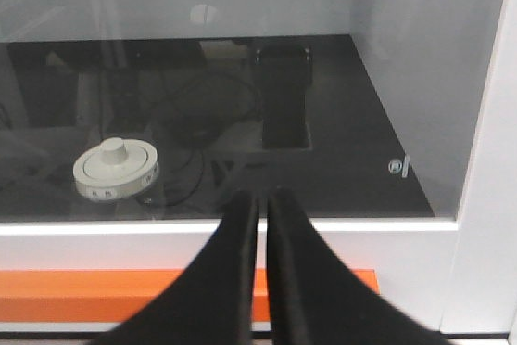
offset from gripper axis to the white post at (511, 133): Right by 141 millimetres; down by 34 millimetres
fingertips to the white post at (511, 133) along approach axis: 137 millimetres
